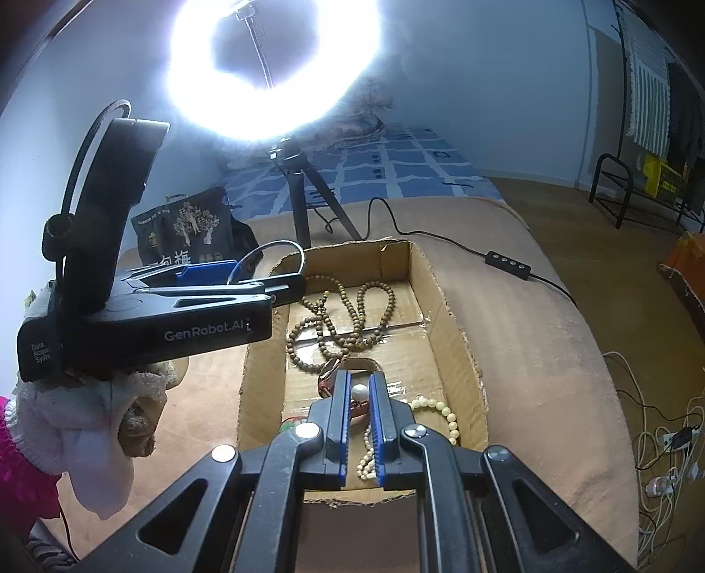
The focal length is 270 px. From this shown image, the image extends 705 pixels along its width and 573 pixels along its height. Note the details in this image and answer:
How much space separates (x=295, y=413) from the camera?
0.238 metres

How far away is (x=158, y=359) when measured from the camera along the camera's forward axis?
81 millimetres

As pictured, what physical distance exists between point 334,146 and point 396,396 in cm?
104.9

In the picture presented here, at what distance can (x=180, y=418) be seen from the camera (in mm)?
245

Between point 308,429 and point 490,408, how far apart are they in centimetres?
20.7

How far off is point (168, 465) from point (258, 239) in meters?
0.415

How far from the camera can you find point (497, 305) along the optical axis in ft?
0.999

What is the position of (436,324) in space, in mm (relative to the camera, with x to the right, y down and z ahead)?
(81, 18, 258)

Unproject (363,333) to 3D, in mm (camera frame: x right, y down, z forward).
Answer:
(9, 29, 294)

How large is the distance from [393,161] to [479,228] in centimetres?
48.4

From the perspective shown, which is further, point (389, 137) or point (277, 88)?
point (389, 137)

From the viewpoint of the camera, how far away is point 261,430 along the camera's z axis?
7.77 inches

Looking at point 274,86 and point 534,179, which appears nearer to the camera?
point 274,86

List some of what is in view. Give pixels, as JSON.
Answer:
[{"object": "small white pearl", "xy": [359, 392]}, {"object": "bangle", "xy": [282, 245]}]

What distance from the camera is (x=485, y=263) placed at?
1.182 feet

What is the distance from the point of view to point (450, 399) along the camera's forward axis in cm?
22.2

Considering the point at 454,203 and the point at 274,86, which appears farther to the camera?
the point at 454,203

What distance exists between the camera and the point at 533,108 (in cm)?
105.0
